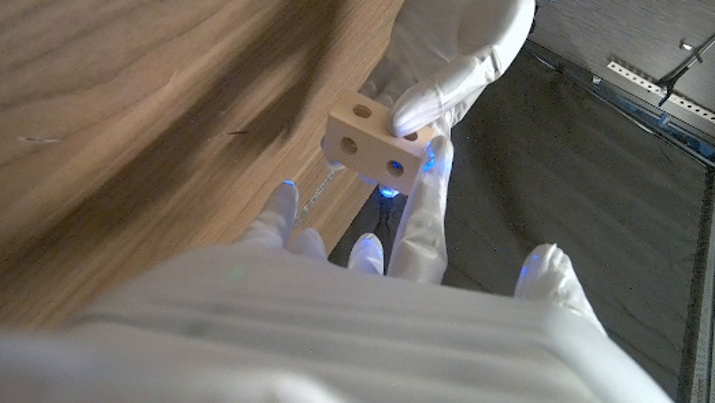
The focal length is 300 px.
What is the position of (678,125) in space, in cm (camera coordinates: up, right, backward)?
(42.0, 191.8, -167.0)

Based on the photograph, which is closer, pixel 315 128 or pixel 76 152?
pixel 76 152

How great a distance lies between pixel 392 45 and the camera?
25.2 cm

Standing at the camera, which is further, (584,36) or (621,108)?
(584,36)

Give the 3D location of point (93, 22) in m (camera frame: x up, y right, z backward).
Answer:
(0.068, -0.109, -0.142)

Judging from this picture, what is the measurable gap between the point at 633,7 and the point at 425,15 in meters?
2.078

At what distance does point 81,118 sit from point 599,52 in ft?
7.823

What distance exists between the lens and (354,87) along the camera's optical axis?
1.263 feet

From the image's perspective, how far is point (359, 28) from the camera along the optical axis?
1.085ft

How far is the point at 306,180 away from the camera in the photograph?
393 millimetres

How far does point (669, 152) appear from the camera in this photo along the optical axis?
0.860 meters

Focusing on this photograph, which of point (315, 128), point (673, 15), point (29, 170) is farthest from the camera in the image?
point (673, 15)

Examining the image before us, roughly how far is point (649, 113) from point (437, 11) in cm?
231.8

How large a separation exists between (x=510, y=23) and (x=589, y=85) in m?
1.059

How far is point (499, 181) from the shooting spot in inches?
30.84

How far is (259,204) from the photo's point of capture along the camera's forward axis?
325 mm

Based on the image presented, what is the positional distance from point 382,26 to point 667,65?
7.050 ft

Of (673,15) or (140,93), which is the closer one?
(140,93)

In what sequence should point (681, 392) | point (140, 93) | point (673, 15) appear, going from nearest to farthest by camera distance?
1. point (140, 93)
2. point (681, 392)
3. point (673, 15)

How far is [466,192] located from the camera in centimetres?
76.4

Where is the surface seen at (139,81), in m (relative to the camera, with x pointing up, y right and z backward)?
(0.055, -0.109, -0.169)

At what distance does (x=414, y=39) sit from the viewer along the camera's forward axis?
23.5 centimetres

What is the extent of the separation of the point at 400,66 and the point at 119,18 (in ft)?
0.566
